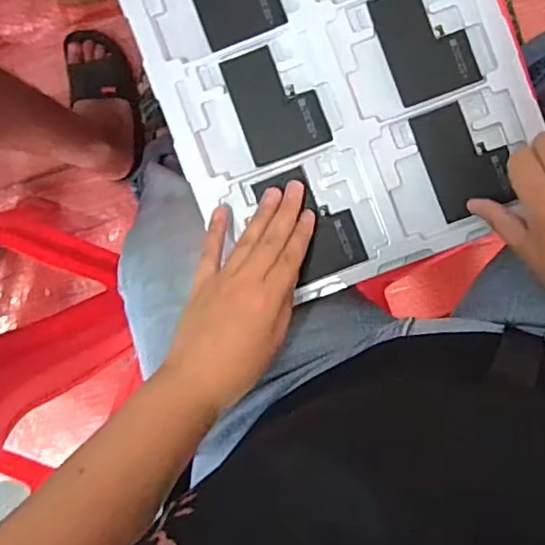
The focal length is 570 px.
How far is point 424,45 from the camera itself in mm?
415

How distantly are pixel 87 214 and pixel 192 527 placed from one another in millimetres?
914

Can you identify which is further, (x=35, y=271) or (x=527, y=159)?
(x=35, y=271)

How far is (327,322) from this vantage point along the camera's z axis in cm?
48.9

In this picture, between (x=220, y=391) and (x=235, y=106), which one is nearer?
(x=220, y=391)

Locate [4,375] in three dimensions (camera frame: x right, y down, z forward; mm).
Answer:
(-267, 96, 680)

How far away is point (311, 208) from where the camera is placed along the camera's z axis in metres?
0.45

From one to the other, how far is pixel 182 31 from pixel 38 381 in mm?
434

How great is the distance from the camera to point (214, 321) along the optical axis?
16.04 inches

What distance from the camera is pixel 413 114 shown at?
425 mm

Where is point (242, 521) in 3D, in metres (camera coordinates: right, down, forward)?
(-0.007, 0.080, 0.209)

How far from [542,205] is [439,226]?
10.5 centimetres

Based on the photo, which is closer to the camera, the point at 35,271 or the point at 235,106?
the point at 235,106

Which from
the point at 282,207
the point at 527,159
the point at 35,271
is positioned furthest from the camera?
the point at 35,271

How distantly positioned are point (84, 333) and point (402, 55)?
0.54 metres

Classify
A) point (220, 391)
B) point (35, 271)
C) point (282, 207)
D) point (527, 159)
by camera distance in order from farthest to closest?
point (35, 271)
point (282, 207)
point (220, 391)
point (527, 159)

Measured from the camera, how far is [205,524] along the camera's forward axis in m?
0.21

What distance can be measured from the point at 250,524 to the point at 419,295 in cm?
75.4

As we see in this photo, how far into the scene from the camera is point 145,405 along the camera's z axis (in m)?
0.38

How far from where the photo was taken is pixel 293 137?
0.45 metres

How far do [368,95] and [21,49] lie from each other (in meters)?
0.80

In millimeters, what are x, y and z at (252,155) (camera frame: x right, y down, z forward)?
(-12, -98, 459)

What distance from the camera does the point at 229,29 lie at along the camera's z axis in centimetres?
44.5
